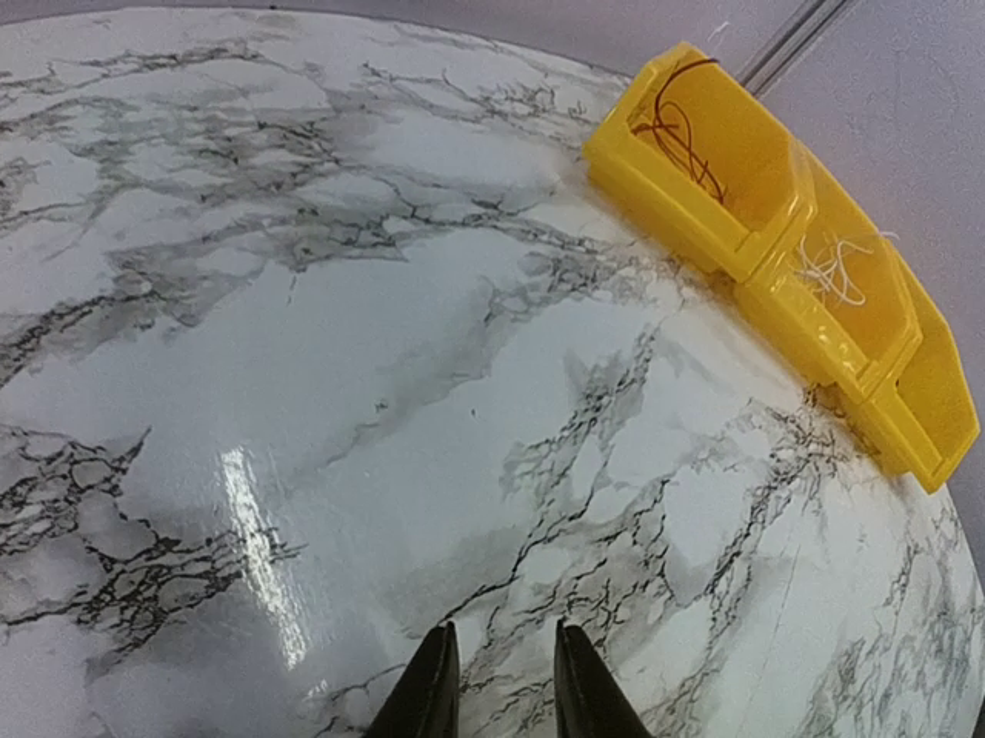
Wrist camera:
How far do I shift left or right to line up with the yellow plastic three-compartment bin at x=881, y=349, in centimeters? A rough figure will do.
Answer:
25 right
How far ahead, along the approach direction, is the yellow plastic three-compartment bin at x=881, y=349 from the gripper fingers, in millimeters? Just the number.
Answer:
200
